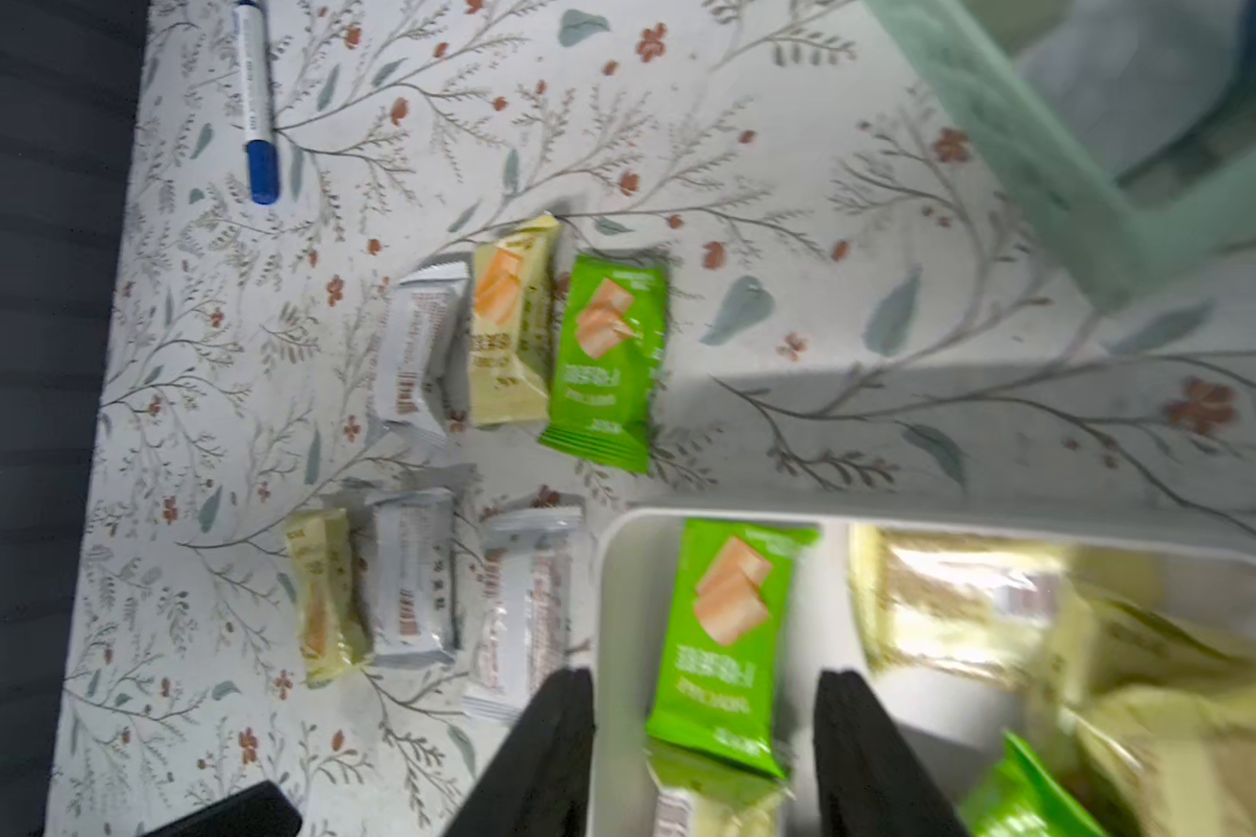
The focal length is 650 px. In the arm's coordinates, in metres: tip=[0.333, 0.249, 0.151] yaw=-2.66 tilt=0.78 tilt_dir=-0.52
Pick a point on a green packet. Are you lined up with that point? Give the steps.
Green packet: pixel (613, 337)
Where the gripper would land, going straight down: (896, 577)
Error right in the image ≈ -0.115 m
Error up in the image ≈ 0.079 m
Image right, in the arm's axes = (cos(yaw), sin(yaw)) = (cos(-2.66), sin(-2.66)) = (-0.886, -0.463)
Image up, in the arm's axes = (-sin(yaw), cos(yaw)) = (0.463, -0.886)
Move = error right × image right + error up × image up = -0.115 × (-0.886, -0.463) + 0.079 × (0.463, -0.886) = (0.138, -0.017) m
Goal = tip + move = (0.333, 0.249) + (0.138, -0.017) = (0.471, 0.232) m
Length of the move = √(0.138² + (-0.017)²) = 0.139 m
Lined up (within 0.02 m)? 0.139 ≥ 0.02, so no
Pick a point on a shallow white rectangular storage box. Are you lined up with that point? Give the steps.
Shallow white rectangular storage box: pixel (1227, 589)
Where the gripper would land, going straight down: (896, 577)
Error right in the image ≈ 0.085 m
Error up in the image ≈ 0.002 m
Image right, in the arm's axes = (cos(yaw), sin(yaw)) = (cos(-2.66), sin(-2.66)) = (-0.886, -0.463)
Image up, in the arm's axes = (-sin(yaw), cos(yaw)) = (0.463, -0.886)
Move = error right × image right + error up × image up = 0.085 × (-0.886, -0.463) + 0.002 × (0.463, -0.886) = (-0.074, -0.041) m
Goal = tip + move = (0.333, 0.249) + (-0.074, -0.041) = (0.259, 0.208) m
Length of the move = √((-0.074)² + (-0.041)²) = 0.085 m
Lined up (within 0.02 m)? 0.085 ≥ 0.02, so no
